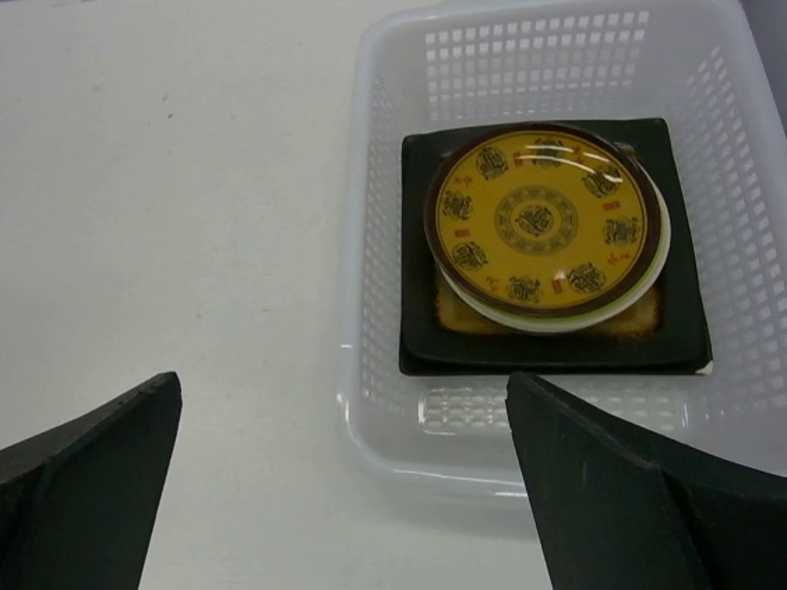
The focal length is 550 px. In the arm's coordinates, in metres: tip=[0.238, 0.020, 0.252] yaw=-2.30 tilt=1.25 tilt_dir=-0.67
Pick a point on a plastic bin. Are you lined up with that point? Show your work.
Plastic bin: at (369, 243)
Going straight down, the gripper lands at: (401, 462)
Gap right in the picture ≈ -0.015 m
Gap up in the picture ≈ 0.143 m
Picture right, in the arm's axes = (cos(yaw), sin(yaw)) = (cos(-2.30), sin(-2.30)) = (-0.666, -0.746)
Picture up, in the arm's axes = (-sin(yaw), cos(yaw)) = (0.746, -0.666)
Move = gap right × picture right + gap up × picture up = -0.015 × (-0.666, -0.746) + 0.143 × (0.746, -0.666) = (0.117, -0.084) m
Target = tip + move = (0.238, 0.020) + (0.117, -0.084) = (0.355, -0.064) m
Length of the move = √(0.117² + (-0.084)²) = 0.144 m
Lined up (within 0.02 m)? 0.144 ≥ 0.02, so no
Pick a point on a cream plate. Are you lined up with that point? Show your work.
Cream plate: at (564, 321)
Going straight down, the gripper lands at: (401, 462)
Gap right in the picture ≈ 0.105 m
Gap up in the picture ≈ 0.088 m
Picture right, in the arm's axes = (cos(yaw), sin(yaw)) = (cos(-2.30), sin(-2.30)) = (-0.666, -0.746)
Picture up, in the arm's axes = (-sin(yaw), cos(yaw)) = (0.746, -0.666)
Move = gap right × picture right + gap up × picture up = 0.105 × (-0.666, -0.746) + 0.088 × (0.746, -0.666) = (-0.004, -0.137) m
Target = tip + move = (0.238, 0.020) + (-0.004, -0.137) = (0.234, -0.117) m
Length of the move = √((-0.004)² + (-0.137)²) = 0.137 m
Lined up (within 0.02 m)? 0.137 ≥ 0.02, so no
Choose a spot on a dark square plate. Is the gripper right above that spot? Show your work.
Dark square plate: at (683, 313)
Going straight down, the gripper lands at: (401, 462)
Gap right in the picture ≈ 0.185 m
Gap up in the picture ≈ 0.095 m
Picture right, in the arm's axes = (cos(yaw), sin(yaw)) = (cos(-2.30), sin(-2.30)) = (-0.666, -0.746)
Picture up, in the arm's axes = (-sin(yaw), cos(yaw)) = (0.746, -0.666)
Move = gap right × picture right + gap up × picture up = 0.185 × (-0.666, -0.746) + 0.095 × (0.746, -0.666) = (-0.052, -0.201) m
Target = tip + move = (0.238, 0.020) + (-0.052, -0.201) = (0.186, -0.181) m
Length of the move = √((-0.052)² + (-0.201)²) = 0.208 m
Lined up (within 0.02 m)? 0.208 ≥ 0.02, so no
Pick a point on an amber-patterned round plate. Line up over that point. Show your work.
Amber-patterned round plate: at (536, 218)
Going straight down, the gripper lands at: (401, 462)
Gap right in the picture ≈ 0.098 m
Gap up in the picture ≈ 0.164 m
Picture right, in the arm's axes = (cos(yaw), sin(yaw)) = (cos(-2.30), sin(-2.30)) = (-0.666, -0.746)
Picture up, in the arm's axes = (-sin(yaw), cos(yaw)) = (0.746, -0.666)
Move = gap right × picture right + gap up × picture up = 0.098 × (-0.666, -0.746) + 0.164 × (0.746, -0.666) = (0.057, -0.182) m
Target = tip + move = (0.238, 0.020) + (0.057, -0.182) = (0.295, -0.162) m
Length of the move = √(0.057² + (-0.182)²) = 0.191 m
Lined up to begin with (within 0.02 m)? 0.191 ≥ 0.02, so no
